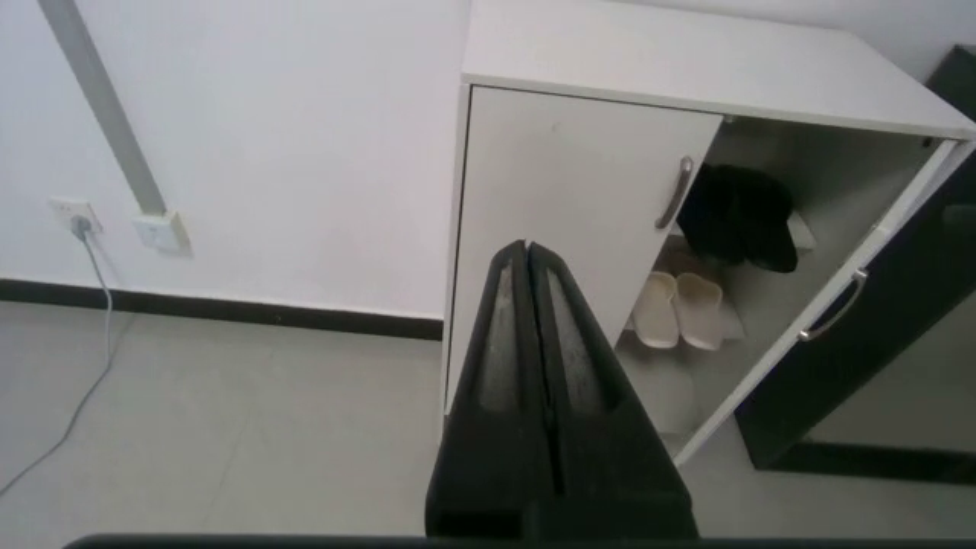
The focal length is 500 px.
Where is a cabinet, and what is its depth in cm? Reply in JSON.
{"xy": [671, 61], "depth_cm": 41.5}
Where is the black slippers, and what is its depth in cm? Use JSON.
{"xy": [738, 214], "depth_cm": 55.0}
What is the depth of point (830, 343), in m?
0.694
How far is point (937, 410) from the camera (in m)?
0.715
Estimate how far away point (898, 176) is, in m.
0.449
